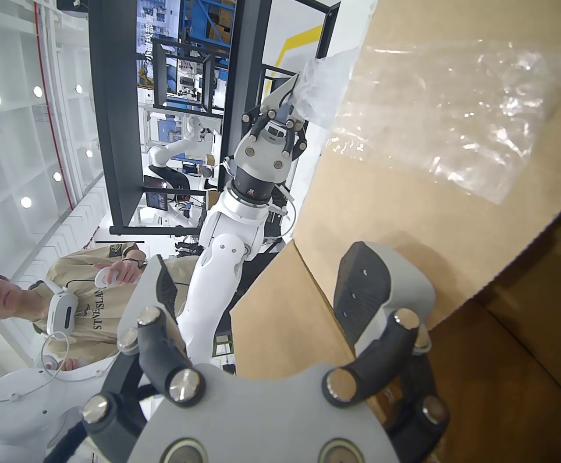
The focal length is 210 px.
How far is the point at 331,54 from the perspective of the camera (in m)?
0.38

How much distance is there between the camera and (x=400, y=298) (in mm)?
75

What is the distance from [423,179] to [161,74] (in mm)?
1532

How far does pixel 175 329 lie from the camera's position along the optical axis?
0.08 meters

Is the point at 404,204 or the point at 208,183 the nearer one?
the point at 404,204

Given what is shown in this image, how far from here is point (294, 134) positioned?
0.823 feet

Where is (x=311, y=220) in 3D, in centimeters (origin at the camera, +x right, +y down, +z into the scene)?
(2.7, -0.8, 16.4)

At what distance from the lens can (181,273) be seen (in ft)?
2.54

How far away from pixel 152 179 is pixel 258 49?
114.3cm

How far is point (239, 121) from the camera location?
22.51 inches

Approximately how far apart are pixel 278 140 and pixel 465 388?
0.903 feet

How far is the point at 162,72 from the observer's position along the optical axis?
1164 millimetres

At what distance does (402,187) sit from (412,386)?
8.3 centimetres

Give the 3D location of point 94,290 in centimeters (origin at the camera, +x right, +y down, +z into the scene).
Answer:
(-63.0, 20.3, 70.0)

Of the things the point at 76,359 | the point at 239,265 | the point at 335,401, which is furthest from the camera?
the point at 76,359

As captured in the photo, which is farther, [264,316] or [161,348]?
[264,316]

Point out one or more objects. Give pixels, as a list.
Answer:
- plastic bag (438, 123)

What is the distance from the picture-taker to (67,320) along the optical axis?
2.047 feet
